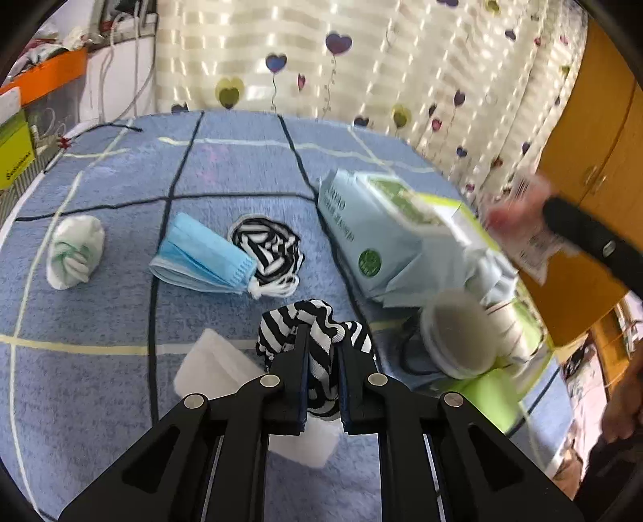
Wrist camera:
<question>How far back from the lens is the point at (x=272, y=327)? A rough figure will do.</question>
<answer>~0.13 m</answer>
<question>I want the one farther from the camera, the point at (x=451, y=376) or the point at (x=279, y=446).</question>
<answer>the point at (x=451, y=376)</answer>
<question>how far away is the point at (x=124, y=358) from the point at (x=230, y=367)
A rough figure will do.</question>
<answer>~0.08 m</answer>
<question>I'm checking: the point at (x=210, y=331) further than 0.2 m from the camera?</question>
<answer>no</answer>
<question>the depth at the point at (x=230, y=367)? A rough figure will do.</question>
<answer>~0.13 m</answer>
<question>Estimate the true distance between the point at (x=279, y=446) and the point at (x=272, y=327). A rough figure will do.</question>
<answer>~0.07 m</answer>
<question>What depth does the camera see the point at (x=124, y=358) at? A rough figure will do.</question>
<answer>~0.12 m</answer>
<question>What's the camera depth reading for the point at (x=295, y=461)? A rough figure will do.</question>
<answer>~0.12 m</answer>
